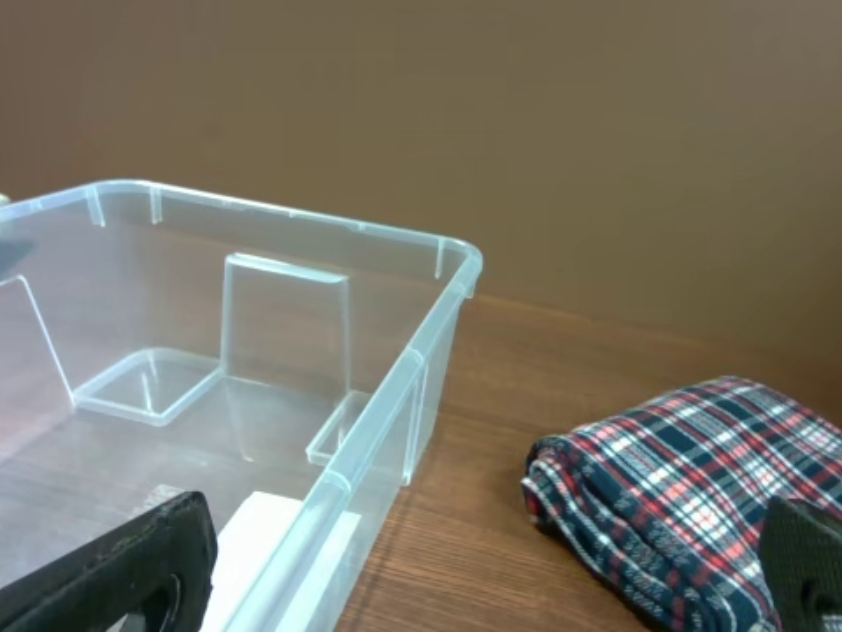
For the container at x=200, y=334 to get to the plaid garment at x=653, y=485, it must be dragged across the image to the right.
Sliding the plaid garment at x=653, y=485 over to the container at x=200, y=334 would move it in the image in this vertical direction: up.
